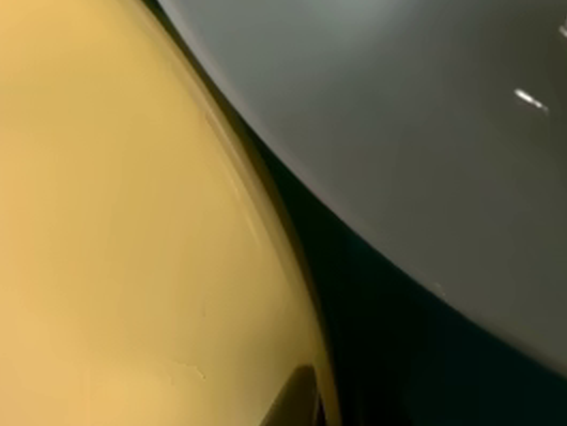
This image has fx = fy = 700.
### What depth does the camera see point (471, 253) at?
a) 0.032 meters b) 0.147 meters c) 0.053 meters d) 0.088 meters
d)

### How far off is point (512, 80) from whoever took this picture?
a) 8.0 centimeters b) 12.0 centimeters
a)

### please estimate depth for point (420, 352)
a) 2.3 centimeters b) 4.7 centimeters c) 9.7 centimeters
c)

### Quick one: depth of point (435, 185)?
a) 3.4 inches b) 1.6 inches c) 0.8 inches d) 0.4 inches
a)

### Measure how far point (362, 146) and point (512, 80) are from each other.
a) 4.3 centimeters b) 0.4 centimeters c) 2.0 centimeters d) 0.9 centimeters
c)

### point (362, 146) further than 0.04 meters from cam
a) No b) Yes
b)

